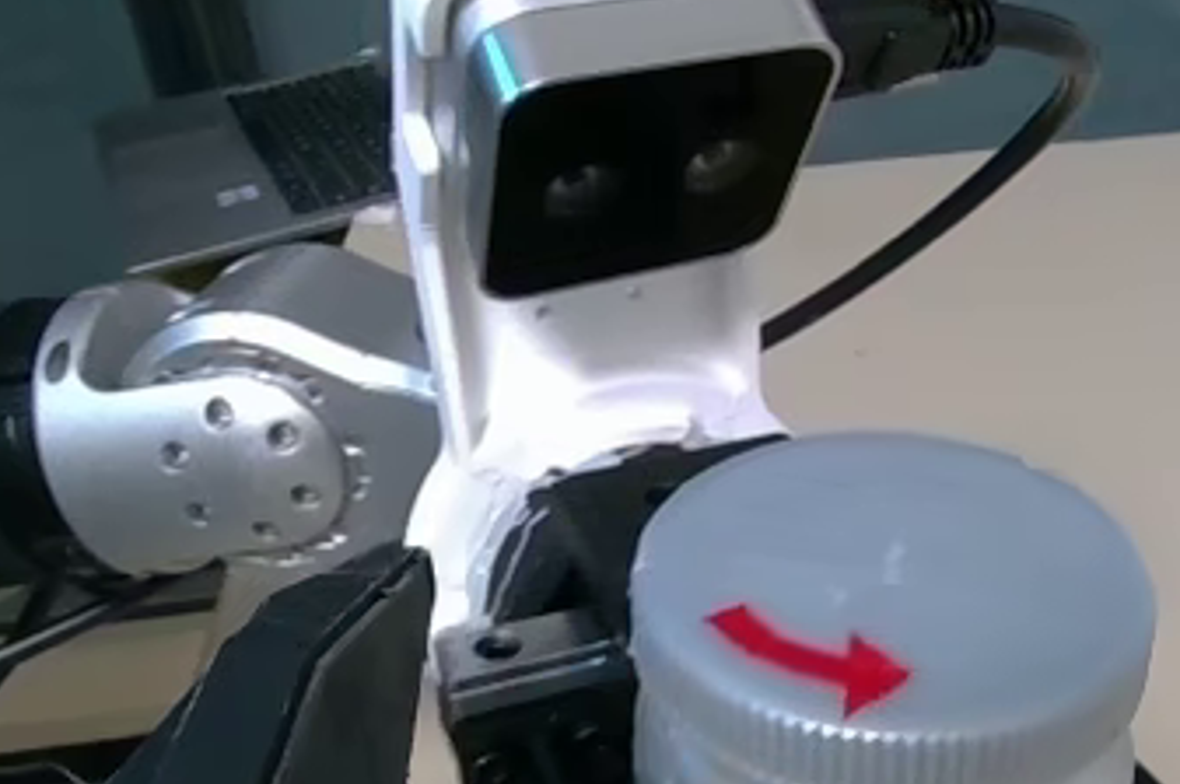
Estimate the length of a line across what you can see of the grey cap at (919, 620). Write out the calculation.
Real size ≈ 5.4 cm
Opposite edges: (630, 608), (1151, 630)
Apparent size = √((1151 - 630)² + (630 - 608)²) = 521 px
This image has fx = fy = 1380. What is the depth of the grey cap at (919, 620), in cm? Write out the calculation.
Distance from the camera = focal length × real size / apparent size = 1380 × 5.4 / 521 = 14.3 cm
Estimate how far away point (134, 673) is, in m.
1.340
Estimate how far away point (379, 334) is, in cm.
27.7
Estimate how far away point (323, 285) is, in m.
0.281
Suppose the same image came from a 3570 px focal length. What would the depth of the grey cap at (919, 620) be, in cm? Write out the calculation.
Distance from the camera = focal length × real size / apparent size = 3570 × 5.4 / 521 = 37.0 cm
